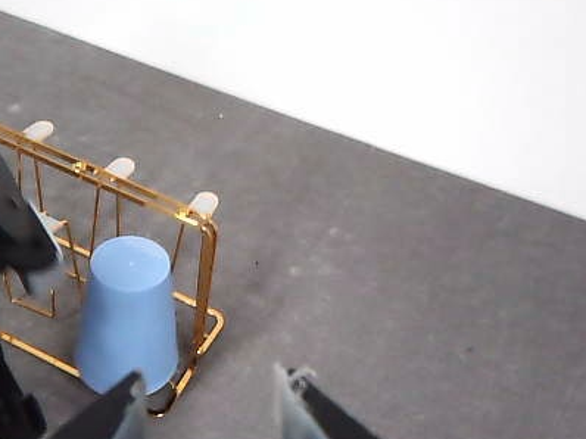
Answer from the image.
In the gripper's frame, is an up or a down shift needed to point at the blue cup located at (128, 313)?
For pointing at the blue cup located at (128, 313), the required vertical shift in the end effector's frame is down.
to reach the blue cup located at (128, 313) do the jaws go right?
No
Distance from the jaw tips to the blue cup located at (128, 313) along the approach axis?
Depth-wise, along the approach, the blue cup located at (128, 313) lies in front of the fingers by 29.2 centimetres.
